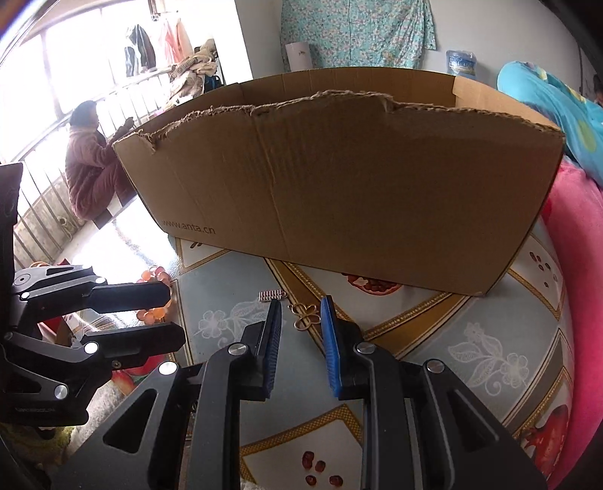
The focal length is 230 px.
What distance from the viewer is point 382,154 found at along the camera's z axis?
0.08 metres

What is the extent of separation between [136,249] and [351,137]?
0.25 meters

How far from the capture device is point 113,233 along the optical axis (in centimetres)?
25.4

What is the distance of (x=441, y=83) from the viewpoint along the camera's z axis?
0.18 meters

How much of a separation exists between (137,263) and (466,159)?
0.27 m

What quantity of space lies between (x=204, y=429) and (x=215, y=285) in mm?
129

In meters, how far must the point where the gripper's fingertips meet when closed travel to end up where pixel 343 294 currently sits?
0.03

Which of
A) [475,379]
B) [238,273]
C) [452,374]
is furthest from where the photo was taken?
[238,273]

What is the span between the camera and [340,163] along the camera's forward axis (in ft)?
0.30

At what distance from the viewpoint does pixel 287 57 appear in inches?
59.76

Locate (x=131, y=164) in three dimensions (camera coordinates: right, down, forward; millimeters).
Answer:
(-142, -72, 149)

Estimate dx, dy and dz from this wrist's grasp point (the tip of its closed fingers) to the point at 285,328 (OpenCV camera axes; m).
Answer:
(-0.009, 0.011, 0.004)

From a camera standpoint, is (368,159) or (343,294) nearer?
(368,159)

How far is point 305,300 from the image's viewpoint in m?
0.14

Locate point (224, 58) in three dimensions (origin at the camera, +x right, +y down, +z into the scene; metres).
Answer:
(-0.596, -1.538, 1.324)

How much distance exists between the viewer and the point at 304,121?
8.3 centimetres

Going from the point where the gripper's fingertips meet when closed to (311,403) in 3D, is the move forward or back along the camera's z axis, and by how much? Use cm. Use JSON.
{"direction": "back", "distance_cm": 3.0}

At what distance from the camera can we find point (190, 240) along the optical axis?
0.673 ft

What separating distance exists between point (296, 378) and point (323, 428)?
3.2 cm

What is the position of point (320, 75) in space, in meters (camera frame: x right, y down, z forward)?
(0.027, -0.222, 0.235)

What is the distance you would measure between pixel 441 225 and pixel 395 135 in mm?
49

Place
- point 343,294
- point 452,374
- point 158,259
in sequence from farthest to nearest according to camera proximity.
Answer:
1. point 158,259
2. point 343,294
3. point 452,374

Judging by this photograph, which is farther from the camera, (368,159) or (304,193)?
(304,193)

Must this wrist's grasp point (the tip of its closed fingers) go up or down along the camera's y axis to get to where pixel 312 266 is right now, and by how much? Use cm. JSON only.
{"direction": "up", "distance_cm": 2.5}

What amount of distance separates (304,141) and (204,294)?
0.13 metres

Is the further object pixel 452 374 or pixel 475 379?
pixel 475 379

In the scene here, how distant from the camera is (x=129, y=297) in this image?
11.5cm
